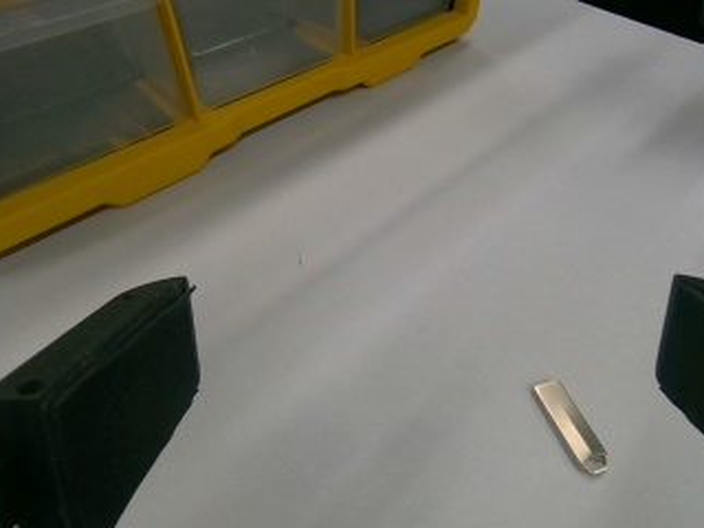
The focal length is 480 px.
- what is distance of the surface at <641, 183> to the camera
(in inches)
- Maybe 11.2 inches.
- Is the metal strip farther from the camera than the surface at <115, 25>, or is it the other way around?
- The surface at <115, 25> is farther.
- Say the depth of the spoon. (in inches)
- There isn't a spoon in this view.
